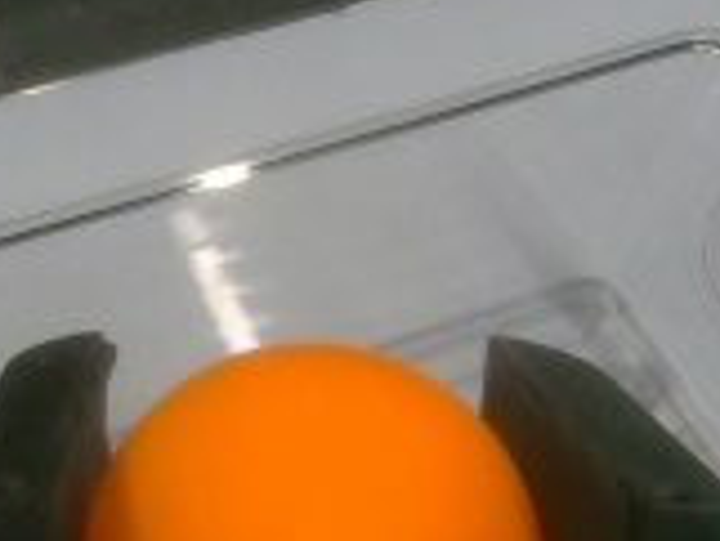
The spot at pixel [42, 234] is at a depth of 15.7 centimeters.
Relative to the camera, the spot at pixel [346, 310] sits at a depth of 23.7 centimeters.
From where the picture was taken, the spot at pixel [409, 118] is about 17.8 centimeters away.
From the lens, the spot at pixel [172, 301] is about 23.3 centimeters away.
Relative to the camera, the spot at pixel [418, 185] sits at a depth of 26.3 centimeters.
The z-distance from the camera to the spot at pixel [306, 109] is 28.4 centimeters.
